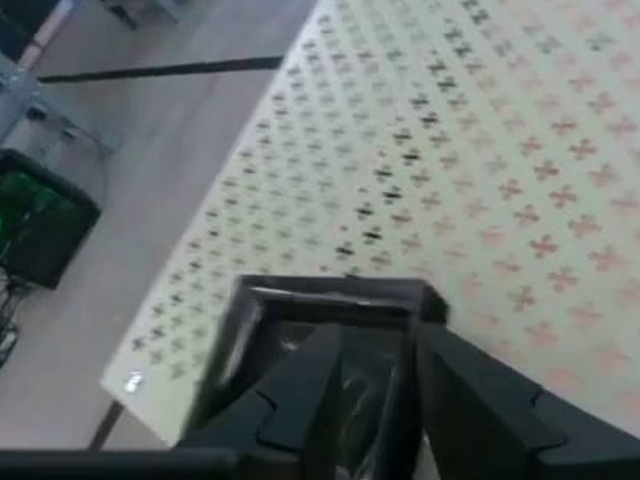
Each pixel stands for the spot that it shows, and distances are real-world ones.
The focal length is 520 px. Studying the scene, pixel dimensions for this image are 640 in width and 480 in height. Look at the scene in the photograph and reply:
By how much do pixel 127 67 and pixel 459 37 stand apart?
140.09 inches

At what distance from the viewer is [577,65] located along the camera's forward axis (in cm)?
15.9

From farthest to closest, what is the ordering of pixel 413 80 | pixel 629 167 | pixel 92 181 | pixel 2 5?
pixel 2 5 → pixel 92 181 → pixel 413 80 → pixel 629 167

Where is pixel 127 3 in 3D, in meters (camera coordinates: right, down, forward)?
(-1.308, -1.605, 3.597)

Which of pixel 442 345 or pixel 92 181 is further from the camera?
pixel 92 181

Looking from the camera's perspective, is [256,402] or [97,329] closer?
[256,402]

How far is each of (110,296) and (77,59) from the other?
2613 millimetres

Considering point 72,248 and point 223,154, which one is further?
point 72,248

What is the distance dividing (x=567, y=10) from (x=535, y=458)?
6.51 inches

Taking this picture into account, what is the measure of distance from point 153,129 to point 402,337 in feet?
9.199

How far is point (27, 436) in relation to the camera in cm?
204.7

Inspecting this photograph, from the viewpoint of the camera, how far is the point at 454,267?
0.151m

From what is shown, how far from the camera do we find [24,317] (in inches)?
100.07

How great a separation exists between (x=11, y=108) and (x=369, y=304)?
9.891ft

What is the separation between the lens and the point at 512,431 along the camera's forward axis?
0.061 m

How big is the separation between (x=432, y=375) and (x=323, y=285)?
2.12 inches

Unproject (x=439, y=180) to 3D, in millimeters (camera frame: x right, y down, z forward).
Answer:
(39, -19, 169)

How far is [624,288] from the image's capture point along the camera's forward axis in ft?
0.396

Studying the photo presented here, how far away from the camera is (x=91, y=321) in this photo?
2179mm

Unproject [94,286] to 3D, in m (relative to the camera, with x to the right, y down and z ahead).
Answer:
(-1.002, 0.211, 2.307)

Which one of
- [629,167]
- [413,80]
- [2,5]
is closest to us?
[629,167]

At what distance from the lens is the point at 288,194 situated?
0.210 meters

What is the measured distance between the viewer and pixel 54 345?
2.263 meters
